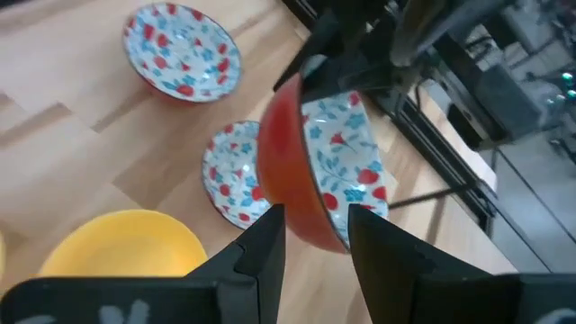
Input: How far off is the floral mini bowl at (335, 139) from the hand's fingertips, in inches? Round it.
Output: 5
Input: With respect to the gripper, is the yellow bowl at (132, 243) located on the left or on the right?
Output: left
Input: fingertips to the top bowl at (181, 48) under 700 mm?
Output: Yes.
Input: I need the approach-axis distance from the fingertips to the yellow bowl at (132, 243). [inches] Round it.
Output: 5
